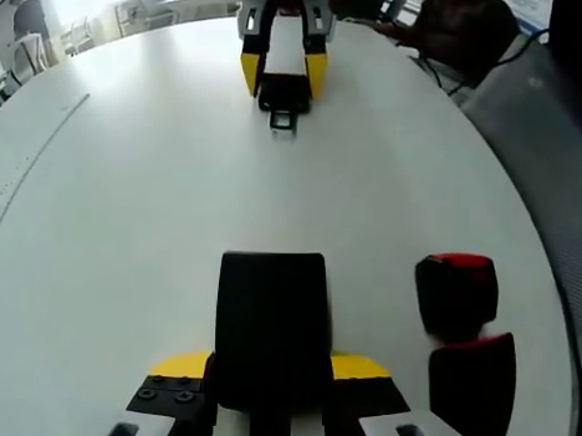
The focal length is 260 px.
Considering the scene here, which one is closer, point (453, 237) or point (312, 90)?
point (453, 237)

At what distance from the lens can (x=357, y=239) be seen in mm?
172

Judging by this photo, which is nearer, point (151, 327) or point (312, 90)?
point (151, 327)

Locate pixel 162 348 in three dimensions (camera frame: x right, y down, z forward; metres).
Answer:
(-0.070, 0.073, 0.121)

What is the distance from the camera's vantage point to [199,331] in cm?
13.0

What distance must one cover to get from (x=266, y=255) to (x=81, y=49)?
427.0 centimetres

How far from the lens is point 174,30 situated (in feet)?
1.664

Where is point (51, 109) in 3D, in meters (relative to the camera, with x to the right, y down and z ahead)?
(-0.408, -0.198, 0.286)

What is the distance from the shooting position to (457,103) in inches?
12.83

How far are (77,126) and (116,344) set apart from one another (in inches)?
11.59

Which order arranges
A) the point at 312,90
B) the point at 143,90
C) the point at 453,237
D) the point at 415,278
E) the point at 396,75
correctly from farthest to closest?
1. the point at 396,75
2. the point at 143,90
3. the point at 312,90
4. the point at 453,237
5. the point at 415,278

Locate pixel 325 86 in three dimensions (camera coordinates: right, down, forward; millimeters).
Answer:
(45, -163, 297)

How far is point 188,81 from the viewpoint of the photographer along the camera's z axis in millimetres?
298

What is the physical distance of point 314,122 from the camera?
9.67 inches

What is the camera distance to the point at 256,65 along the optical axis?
233mm

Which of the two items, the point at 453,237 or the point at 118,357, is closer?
the point at 118,357

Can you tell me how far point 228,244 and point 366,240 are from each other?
0.298 ft

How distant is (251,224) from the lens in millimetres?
173

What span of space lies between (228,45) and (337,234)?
416mm

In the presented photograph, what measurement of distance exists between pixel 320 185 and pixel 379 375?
14.2 centimetres

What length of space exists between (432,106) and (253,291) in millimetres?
342

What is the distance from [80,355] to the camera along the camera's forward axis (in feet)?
0.352

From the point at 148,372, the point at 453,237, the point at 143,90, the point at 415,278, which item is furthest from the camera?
the point at 143,90
